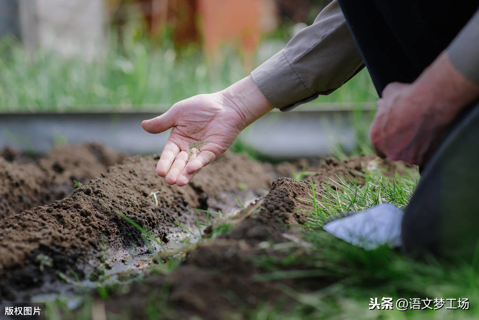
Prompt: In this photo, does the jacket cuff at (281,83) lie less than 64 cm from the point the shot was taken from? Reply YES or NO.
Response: NO

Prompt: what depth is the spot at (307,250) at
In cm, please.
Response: 71.0 cm

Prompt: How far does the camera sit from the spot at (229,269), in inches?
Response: 27.0 in

